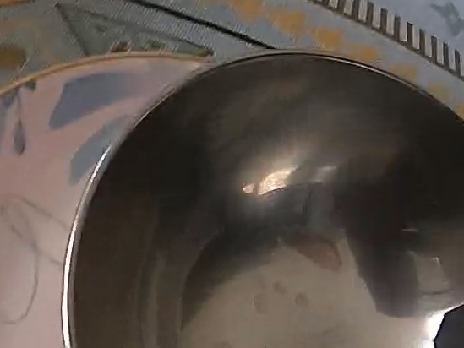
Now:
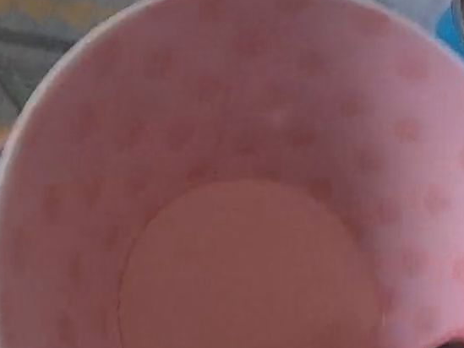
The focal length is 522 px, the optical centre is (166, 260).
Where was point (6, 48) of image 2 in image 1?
out of view
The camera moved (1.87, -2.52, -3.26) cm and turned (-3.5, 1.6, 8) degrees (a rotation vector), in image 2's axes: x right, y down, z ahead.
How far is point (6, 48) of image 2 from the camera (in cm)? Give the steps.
Match in image 1: out of view, so can't triangulate
Estimated depth: about 26.5 cm
